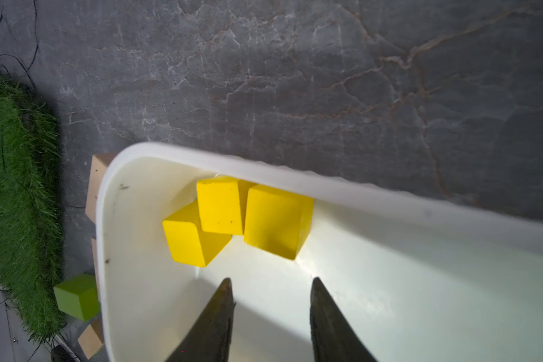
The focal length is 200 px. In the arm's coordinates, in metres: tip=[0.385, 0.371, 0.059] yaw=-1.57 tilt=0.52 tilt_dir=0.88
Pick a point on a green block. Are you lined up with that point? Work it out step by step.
Green block: pixel (77, 296)
Spot straight below the gripper: (295, 251)
Offset right in the image ≈ -0.238 m
Offset up in the image ≈ -0.092 m
Image right, in the arm's axes = (cos(yaw), sin(yaw)) = (cos(-1.57), sin(-1.57)) = (0.001, -1.000)
Image up, in the arm's axes = (-sin(yaw), cos(yaw)) = (1.000, 0.001)
Move = offset right × image right + offset up × image up = -0.238 × (0.001, -1.000) + (-0.092) × (1.000, 0.001) = (-0.092, 0.238) m
Target = tip + move = (0.385, 0.371) + (-0.092, 0.238) = (0.293, 0.609) m
Distance to move = √((-0.092)² + 0.238²) = 0.255 m
Lined up (within 0.02 m)? 0.255 ≥ 0.02, so no
